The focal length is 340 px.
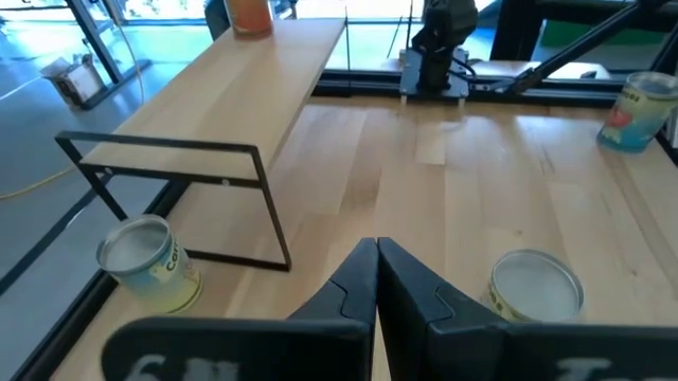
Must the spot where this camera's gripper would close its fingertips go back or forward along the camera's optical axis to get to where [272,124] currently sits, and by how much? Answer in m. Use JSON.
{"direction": "forward", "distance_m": 0.258}

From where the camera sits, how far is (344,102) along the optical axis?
670mm

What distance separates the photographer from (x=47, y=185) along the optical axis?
6.002 ft

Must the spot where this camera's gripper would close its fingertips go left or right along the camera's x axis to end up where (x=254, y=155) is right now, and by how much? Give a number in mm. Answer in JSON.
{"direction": "left", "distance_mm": 83}

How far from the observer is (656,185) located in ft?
1.543

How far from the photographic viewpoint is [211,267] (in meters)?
0.420

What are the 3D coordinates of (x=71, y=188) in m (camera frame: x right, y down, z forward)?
(-1.437, -0.027, 1.804)

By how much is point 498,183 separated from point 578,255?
137 millimetres

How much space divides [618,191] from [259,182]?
0.482m

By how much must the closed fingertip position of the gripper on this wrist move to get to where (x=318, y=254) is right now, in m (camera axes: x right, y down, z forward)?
(-0.039, 0.056, 0.314)

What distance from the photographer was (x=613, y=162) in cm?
50.7

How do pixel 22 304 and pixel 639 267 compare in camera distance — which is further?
pixel 22 304

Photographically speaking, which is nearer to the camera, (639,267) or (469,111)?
(639,267)

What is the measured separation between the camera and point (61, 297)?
132.1 cm

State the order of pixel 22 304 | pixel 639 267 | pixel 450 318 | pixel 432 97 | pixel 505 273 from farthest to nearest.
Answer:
pixel 22 304
pixel 432 97
pixel 639 267
pixel 505 273
pixel 450 318

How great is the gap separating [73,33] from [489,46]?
3588mm

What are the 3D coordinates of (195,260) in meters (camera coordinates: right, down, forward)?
(-0.184, 0.084, 0.428)

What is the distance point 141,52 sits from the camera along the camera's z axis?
306.9 centimetres

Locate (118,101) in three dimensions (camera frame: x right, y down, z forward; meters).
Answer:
(-1.630, -0.677, 2.475)

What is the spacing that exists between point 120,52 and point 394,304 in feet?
12.219

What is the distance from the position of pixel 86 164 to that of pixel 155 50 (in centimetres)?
334.7

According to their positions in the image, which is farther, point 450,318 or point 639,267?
point 639,267

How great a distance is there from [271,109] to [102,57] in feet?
9.527

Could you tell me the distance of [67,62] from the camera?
2425mm

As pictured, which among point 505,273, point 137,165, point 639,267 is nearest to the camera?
point 505,273

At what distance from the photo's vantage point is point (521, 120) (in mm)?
596

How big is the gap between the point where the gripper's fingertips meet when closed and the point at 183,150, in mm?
292
